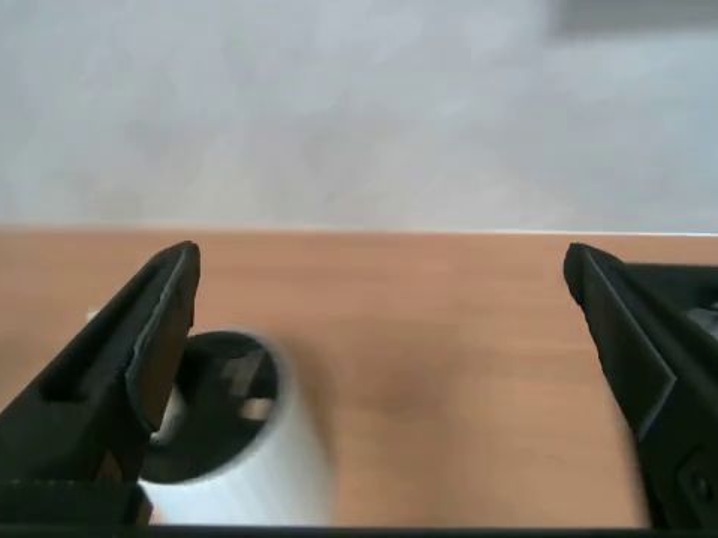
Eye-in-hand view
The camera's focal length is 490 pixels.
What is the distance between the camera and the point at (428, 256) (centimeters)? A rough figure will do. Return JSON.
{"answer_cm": 81}
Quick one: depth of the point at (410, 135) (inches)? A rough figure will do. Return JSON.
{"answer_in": 29}
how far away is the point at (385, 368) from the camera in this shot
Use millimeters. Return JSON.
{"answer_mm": 643}
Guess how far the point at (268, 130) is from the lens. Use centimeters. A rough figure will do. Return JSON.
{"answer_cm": 77}
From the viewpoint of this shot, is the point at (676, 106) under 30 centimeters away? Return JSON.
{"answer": false}
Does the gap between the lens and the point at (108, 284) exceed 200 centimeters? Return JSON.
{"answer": false}
